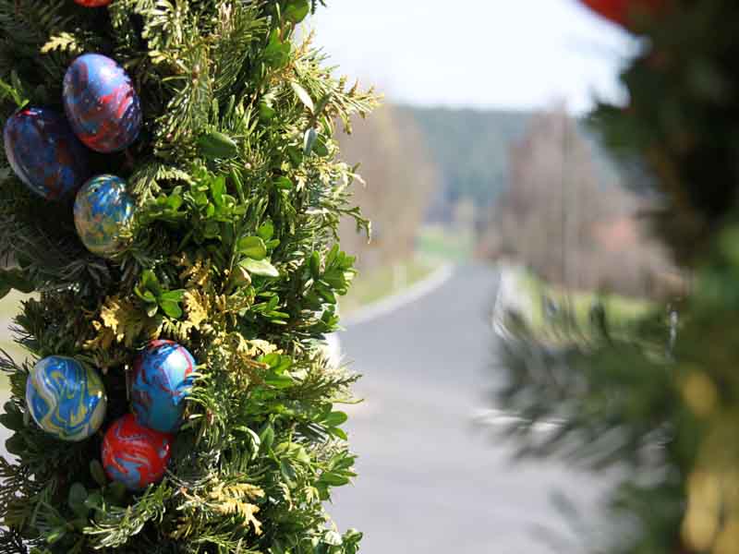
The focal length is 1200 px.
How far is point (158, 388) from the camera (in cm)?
70.4
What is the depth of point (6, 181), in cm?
75.9
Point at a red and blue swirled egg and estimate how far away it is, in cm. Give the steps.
Position in the image: (102, 103)
Edge pixels: (82, 54), (119, 150)
Size in pixels = √((119 - 82)² + (150 - 54)²) = 103 px
Actual size ≈ 5.9 cm
Depth = focal length × actual size / size in pixels = 1200 × 5.9 / 103 = 68.7 cm
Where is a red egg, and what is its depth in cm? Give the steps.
Position in the image: (135, 453)
Edge pixels: (111, 425), (157, 481)
Size in pixels = √((157 - 111)² + (481 - 425)²) = 72 px
Actual size ≈ 4.4 cm
Depth = focal length × actual size / size in pixels = 1200 × 4.4 / 72 = 73.3 cm
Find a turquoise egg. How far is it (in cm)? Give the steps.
Position in the image: (66, 398)
Edge pixels: (37, 362), (93, 433)
Size in pixels = √((93 - 37)² + (433 - 362)²) = 90 px
Actual size ≈ 5.3 cm
Depth = focal length × actual size / size in pixels = 1200 × 5.3 / 90 = 70.7 cm
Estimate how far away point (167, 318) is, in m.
0.720
